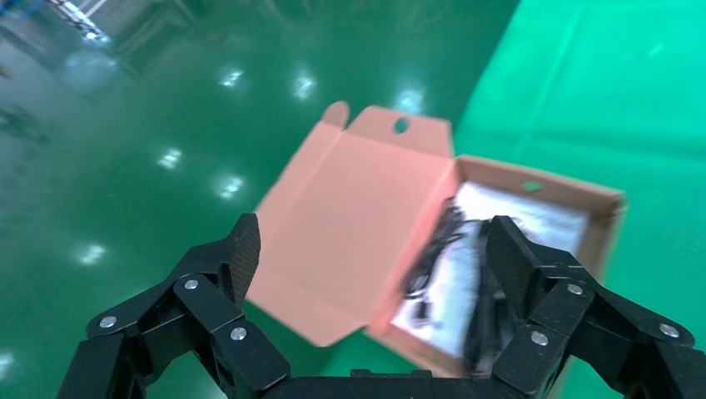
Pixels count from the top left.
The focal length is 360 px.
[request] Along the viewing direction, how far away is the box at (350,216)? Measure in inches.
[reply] 18.2
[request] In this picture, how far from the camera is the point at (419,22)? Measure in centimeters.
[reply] 64.4
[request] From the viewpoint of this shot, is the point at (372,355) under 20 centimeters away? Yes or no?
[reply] no
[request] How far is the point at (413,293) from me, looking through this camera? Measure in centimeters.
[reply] 41.1
